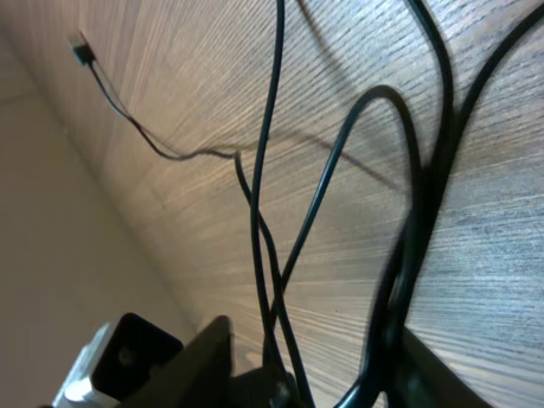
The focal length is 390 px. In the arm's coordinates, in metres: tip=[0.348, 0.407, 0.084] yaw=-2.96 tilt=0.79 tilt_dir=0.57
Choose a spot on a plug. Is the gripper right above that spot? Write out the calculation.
Plug: pixel (77, 42)
Spot straight below the gripper: (474, 173)
Gap right in the image ≈ -0.401 m
Gap up in the image ≈ -0.041 m (as if seen from straight overhead; perspective puts the point's pixel above the landing spot)
Image right, in the arm's axes = (cos(yaw), sin(yaw)) = (cos(-2.96), sin(-2.96)) = (-0.984, -0.181)
Image up, in the arm's axes = (-sin(yaw), cos(yaw)) = (0.181, -0.984)
Move = gap right * image right + gap up * image up = -0.401 * (-0.984, -0.181) + (-0.041) * (0.181, -0.984) = (0.387, 0.113) m
Goal = tip + move = (0.348, 0.407) + (0.387, 0.113) = (0.735, 0.520) m
Length of the move = sqrt(0.387^2 + 0.113^2) = 0.403 m
Lined up (within 0.02 m)? 0.403 >= 0.02, so no
